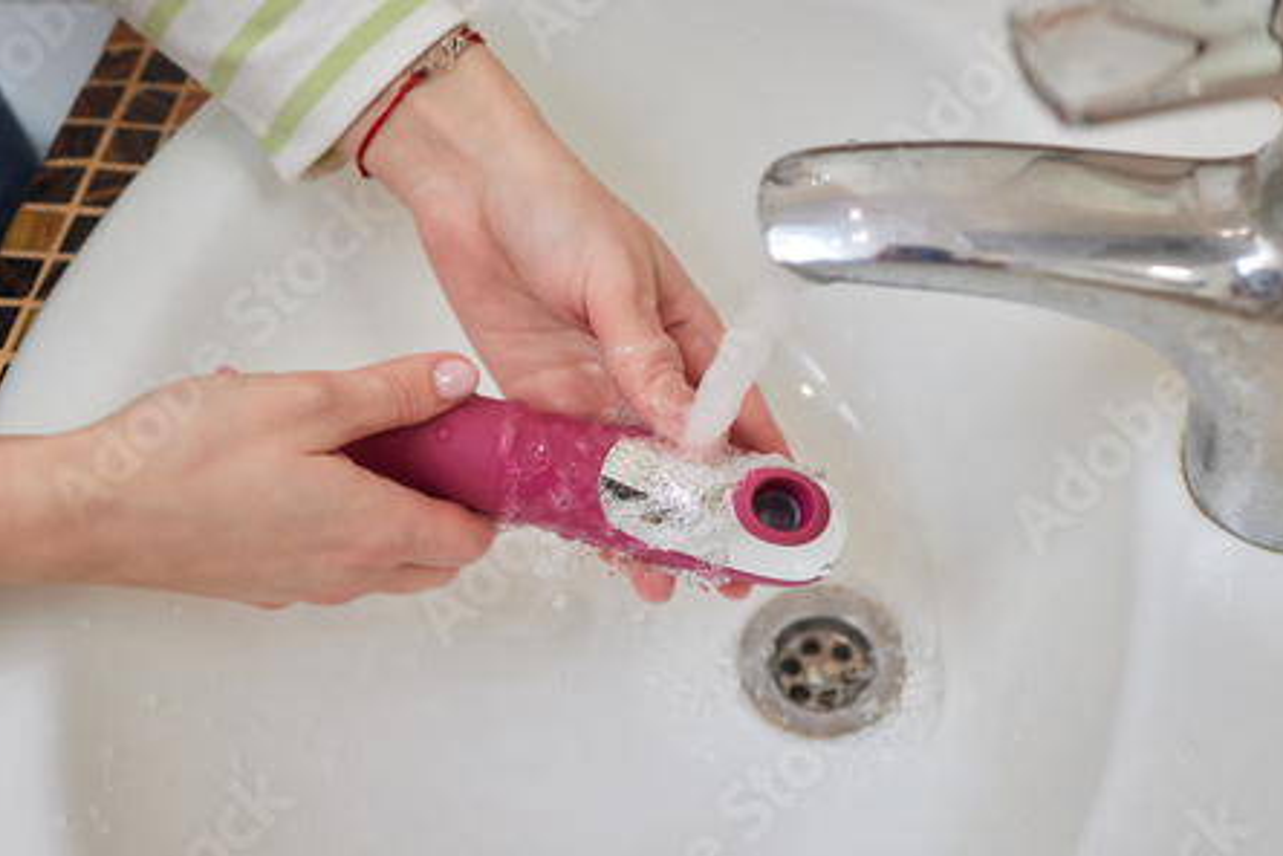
* **the red string bracelet overall length:** 2.4in
* **grip width for the pink silicone device:** 1.4in
